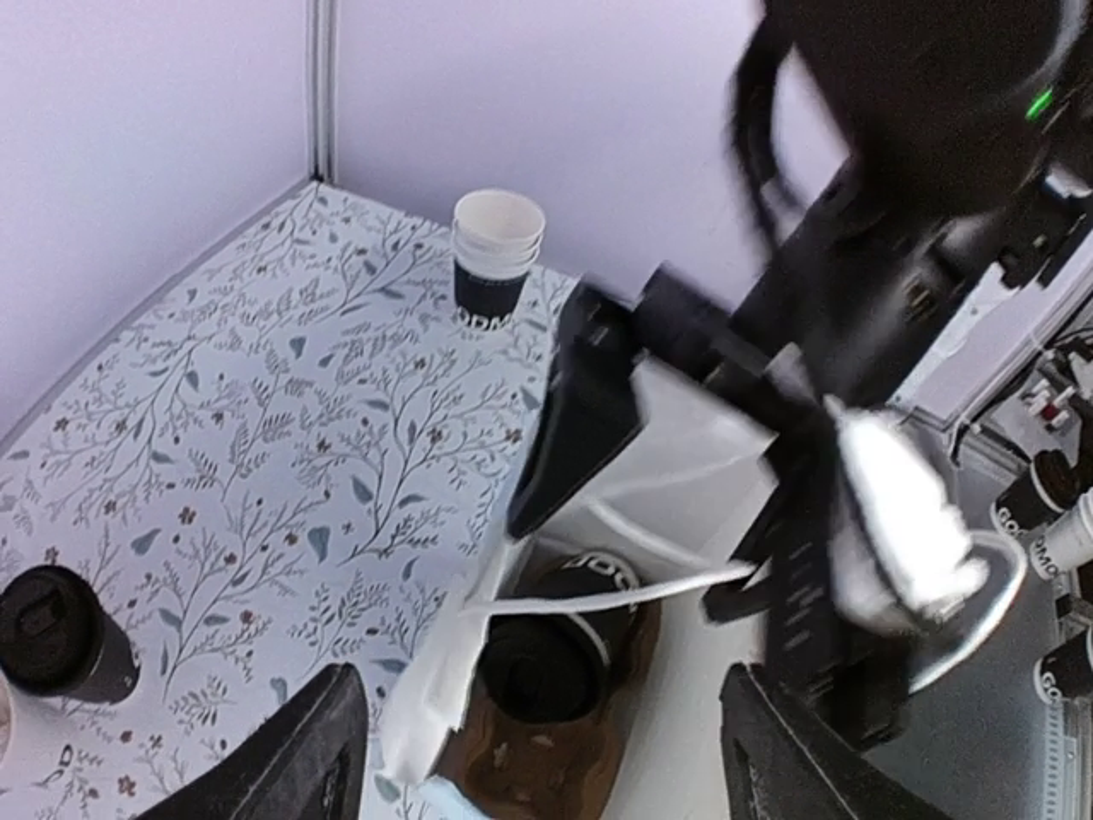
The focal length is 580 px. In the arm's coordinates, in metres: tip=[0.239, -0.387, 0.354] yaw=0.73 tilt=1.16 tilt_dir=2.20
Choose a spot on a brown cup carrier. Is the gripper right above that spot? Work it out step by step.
Brown cup carrier: pixel (518, 769)
Spot straight below the gripper: (439, 780)
Gap right in the picture ≈ 0.056 m
Gap up in the picture ≈ 0.012 m
Picture right, in the arm's axes = (cos(yaw), sin(yaw)) = (cos(0.73), sin(0.73)) = (0.745, 0.667)
Picture up, in the arm's axes = (-sin(yaw), cos(yaw)) = (-0.667, 0.745)
Move = gap right · picture right + gap up · picture up = 0.056 · (0.745, 0.667) + 0.012 · (-0.667, 0.745) = (0.034, 0.046) m
Target = tip + move = (0.239, -0.387) + (0.034, 0.046) = (0.273, -0.341) m
Length of the move = √(0.034² + 0.046²) = 0.057 m
Lined up (within 0.02 m)? 0.057 ≥ 0.02, so no
